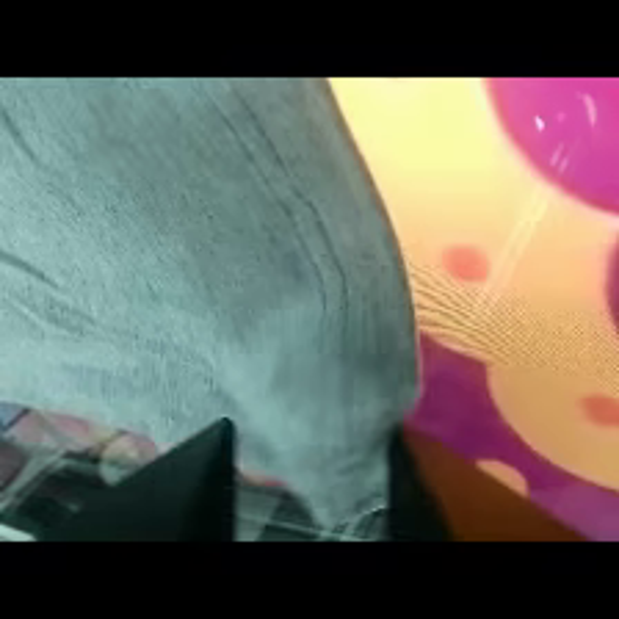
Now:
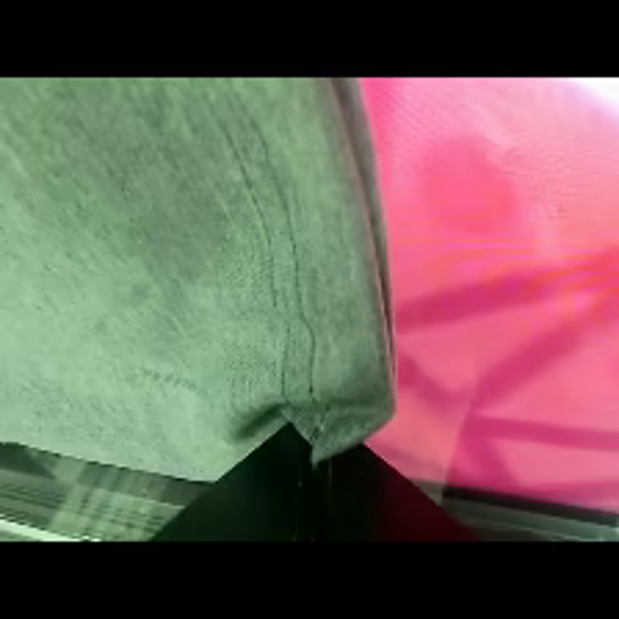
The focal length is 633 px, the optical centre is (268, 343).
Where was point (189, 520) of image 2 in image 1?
on the gripper
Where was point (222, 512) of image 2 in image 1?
on the gripper
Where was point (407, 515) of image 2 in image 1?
on the gripper
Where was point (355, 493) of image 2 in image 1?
on the gripper
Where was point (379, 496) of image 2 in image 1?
on the gripper
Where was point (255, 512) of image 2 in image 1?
on the gripper
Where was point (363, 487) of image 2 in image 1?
on the gripper
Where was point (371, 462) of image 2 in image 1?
on the gripper
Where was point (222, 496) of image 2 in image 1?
on the gripper
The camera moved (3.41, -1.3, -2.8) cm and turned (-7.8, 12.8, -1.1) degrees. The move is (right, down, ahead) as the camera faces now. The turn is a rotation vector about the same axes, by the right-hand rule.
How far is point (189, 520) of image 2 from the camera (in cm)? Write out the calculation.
Same point in image 1: it moves with the camera, so can't triangulate
Estimated depth ≈ 10.7 cm
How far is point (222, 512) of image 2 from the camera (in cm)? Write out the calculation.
Same point in image 1: it moves with the camera, so can't triangulate
Estimated depth ≈ 11.0 cm
